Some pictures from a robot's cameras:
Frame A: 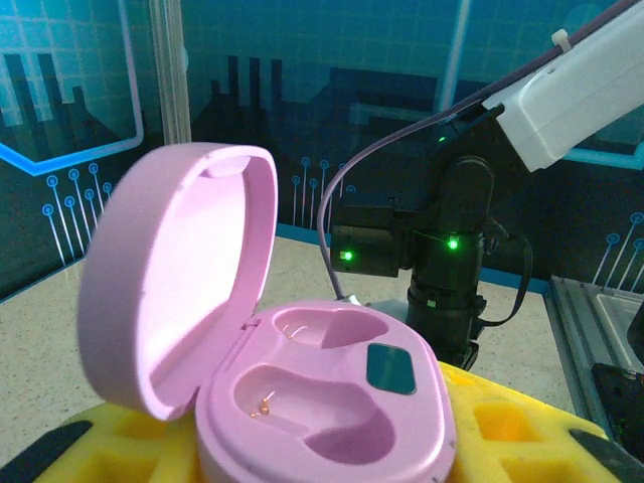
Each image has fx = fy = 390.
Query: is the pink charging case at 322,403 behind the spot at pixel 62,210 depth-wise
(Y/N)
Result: N
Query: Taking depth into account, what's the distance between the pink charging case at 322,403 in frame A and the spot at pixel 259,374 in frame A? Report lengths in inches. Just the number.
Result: 0.5
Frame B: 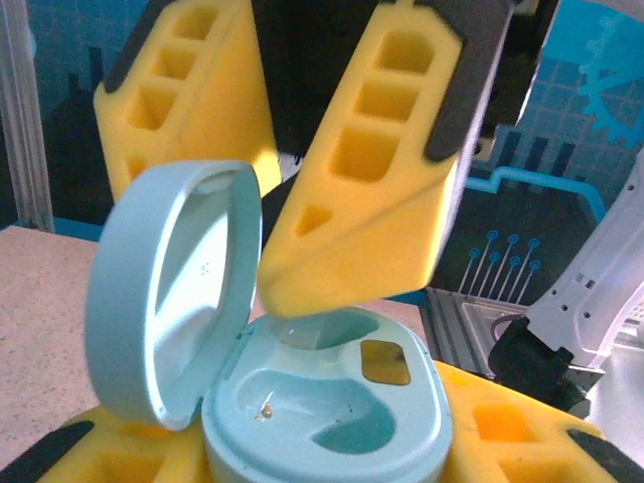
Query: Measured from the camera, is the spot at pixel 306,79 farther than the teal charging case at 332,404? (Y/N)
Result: Y
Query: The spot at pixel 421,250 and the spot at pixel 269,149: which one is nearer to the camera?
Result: spot at pixel 421,250
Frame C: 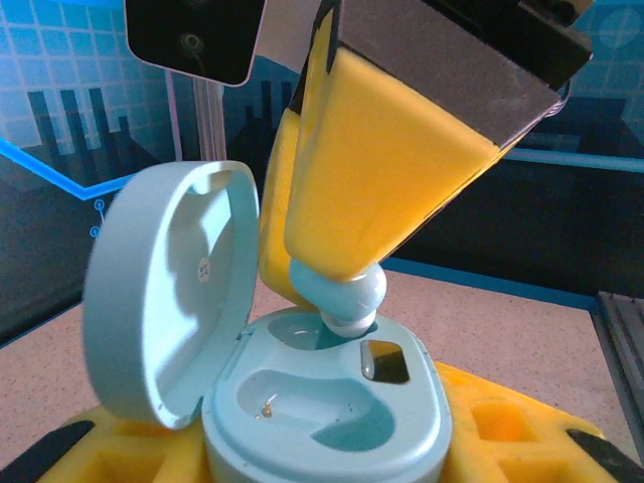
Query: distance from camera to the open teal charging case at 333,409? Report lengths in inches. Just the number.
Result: 2.4
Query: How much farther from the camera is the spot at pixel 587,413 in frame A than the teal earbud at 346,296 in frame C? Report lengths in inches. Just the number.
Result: 13.2
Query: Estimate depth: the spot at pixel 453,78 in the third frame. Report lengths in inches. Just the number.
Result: 2.9
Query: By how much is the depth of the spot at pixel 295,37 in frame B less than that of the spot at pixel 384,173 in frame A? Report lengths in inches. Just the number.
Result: 22.6
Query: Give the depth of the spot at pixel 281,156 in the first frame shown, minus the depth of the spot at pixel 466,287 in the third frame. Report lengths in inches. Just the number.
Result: 4.2
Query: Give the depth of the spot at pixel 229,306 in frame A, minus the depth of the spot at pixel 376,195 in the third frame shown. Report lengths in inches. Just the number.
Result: 0.9
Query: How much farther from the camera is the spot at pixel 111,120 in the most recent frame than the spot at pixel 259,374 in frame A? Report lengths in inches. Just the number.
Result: 21.3
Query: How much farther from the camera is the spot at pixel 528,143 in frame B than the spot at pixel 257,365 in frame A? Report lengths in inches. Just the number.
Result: 21.1
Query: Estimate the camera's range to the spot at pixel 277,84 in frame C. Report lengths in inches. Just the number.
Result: 28.0
